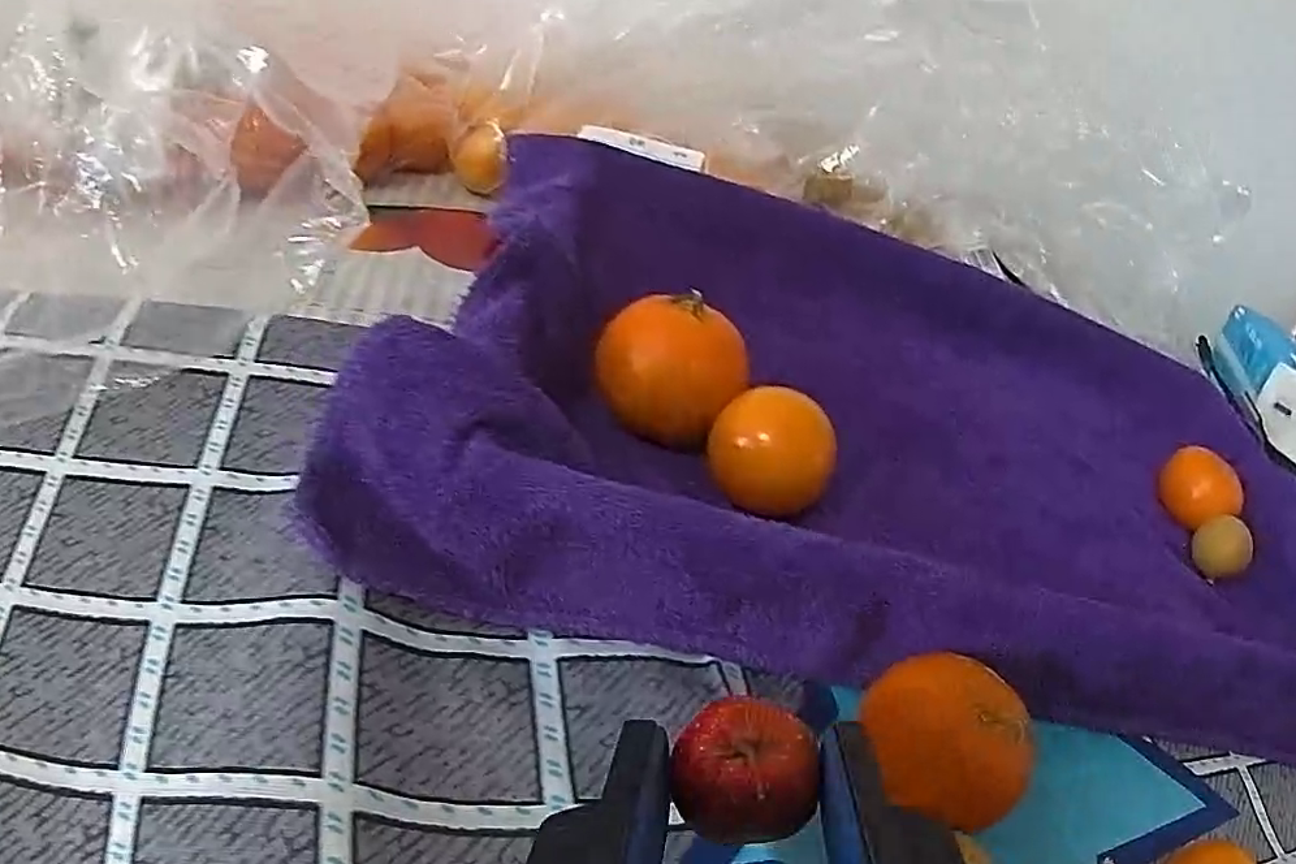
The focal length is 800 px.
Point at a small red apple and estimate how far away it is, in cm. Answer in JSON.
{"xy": [743, 768], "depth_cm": 11.0}
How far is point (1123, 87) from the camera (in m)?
0.42
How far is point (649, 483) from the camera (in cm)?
20.1
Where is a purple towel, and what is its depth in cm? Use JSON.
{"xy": [989, 515], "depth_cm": 25.2}
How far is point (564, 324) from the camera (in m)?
0.20
